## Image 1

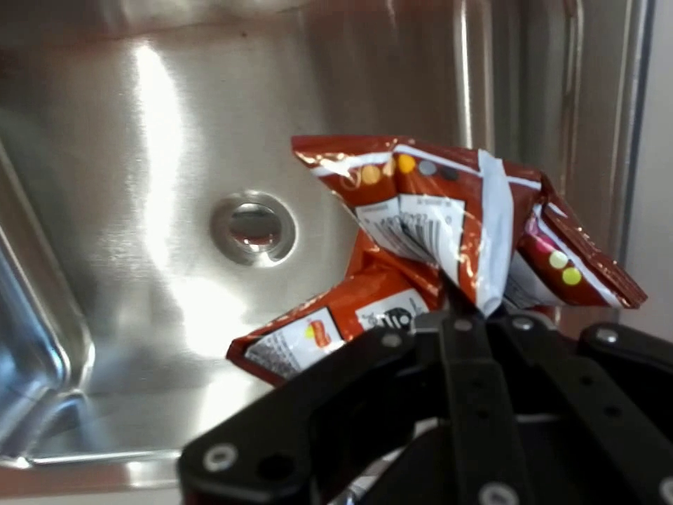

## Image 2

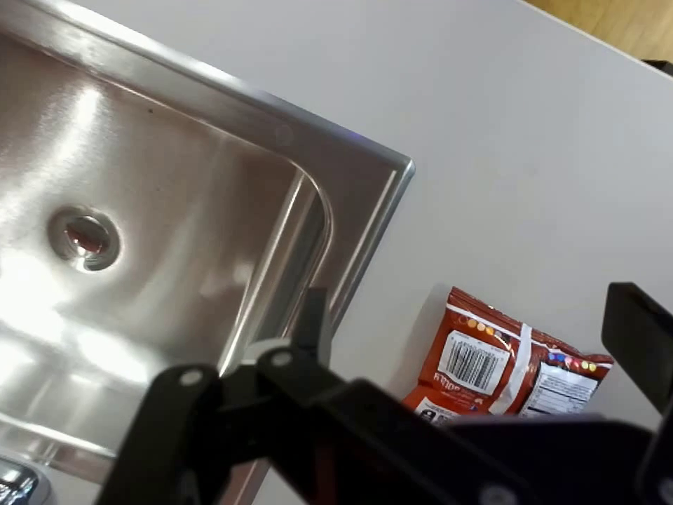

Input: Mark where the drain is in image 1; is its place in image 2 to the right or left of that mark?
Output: left
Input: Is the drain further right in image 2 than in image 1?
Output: no
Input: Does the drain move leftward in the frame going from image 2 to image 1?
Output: no
